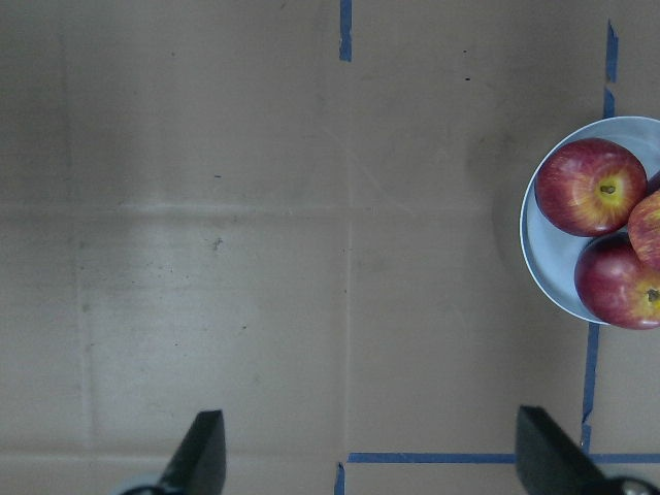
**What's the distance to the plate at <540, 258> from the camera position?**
42.9 cm

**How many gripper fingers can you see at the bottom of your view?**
Two.

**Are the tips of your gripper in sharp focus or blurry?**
Blurry.

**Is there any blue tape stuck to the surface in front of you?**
Yes, there is.

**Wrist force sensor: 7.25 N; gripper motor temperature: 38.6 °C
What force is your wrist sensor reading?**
7.25 N

